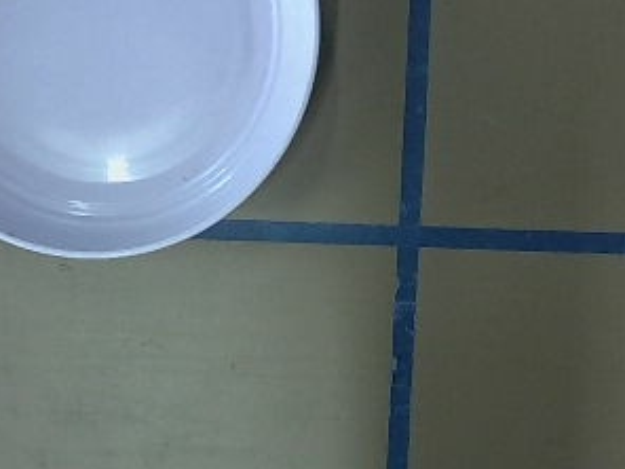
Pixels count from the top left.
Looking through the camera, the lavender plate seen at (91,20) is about 0.433 m away.
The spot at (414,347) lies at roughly 0.451 m from the camera.
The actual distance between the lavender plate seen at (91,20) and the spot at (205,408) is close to 0.185 m.
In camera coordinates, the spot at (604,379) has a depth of 0.451 m.
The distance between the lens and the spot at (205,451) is 0.460 m.
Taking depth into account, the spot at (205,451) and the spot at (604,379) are 0.188 m apart.
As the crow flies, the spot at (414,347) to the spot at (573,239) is 0.087 m.
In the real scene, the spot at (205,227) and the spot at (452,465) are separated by 0.162 m, point to point.
